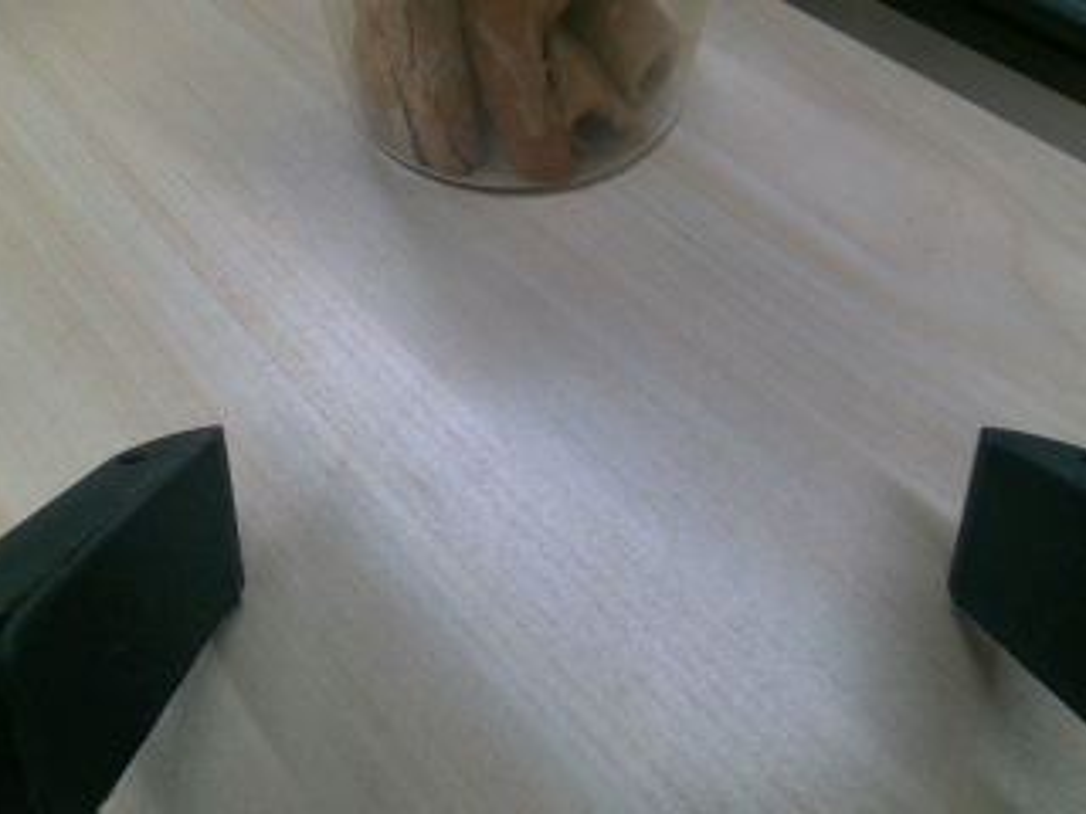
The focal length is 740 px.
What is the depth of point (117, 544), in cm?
6.3
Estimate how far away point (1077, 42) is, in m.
0.124
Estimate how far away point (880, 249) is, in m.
0.121
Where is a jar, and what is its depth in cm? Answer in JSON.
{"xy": [517, 93], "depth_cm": 11.1}
